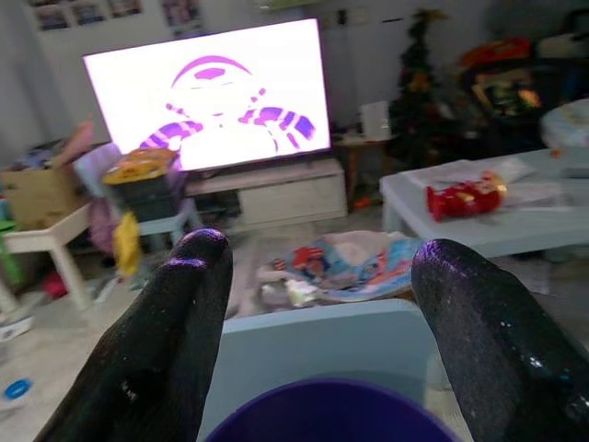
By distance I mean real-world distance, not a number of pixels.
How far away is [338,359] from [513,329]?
418 mm

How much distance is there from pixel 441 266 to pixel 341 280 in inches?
48.19

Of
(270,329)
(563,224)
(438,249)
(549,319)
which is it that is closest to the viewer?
(549,319)

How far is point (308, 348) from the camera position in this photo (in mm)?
448

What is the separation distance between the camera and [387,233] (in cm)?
126.0

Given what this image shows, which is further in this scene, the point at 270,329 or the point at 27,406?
the point at 27,406

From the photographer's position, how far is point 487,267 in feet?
0.261

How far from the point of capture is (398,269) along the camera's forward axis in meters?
1.076

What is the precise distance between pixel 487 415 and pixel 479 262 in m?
0.030

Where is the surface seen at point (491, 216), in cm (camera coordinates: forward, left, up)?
(94.5, -49.5, -0.2)

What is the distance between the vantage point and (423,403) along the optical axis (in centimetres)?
46.4

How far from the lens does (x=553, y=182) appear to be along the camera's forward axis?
1070 mm

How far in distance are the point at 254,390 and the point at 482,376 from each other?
0.442 m

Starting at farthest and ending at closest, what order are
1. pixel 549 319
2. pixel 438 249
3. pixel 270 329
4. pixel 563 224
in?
1. pixel 563 224
2. pixel 270 329
3. pixel 438 249
4. pixel 549 319

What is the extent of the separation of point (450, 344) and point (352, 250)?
4.233ft

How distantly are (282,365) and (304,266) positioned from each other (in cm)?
92.7

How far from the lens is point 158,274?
2.94 inches

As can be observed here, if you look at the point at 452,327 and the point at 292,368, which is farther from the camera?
the point at 292,368

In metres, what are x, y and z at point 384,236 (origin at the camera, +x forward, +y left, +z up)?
(1.245, -0.290, -0.066)

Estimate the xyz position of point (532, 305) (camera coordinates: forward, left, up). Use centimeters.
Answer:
(7.0, -4.4, -1.7)

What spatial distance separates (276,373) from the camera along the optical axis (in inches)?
17.91

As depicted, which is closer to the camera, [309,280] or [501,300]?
[501,300]

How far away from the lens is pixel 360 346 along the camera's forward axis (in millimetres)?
448
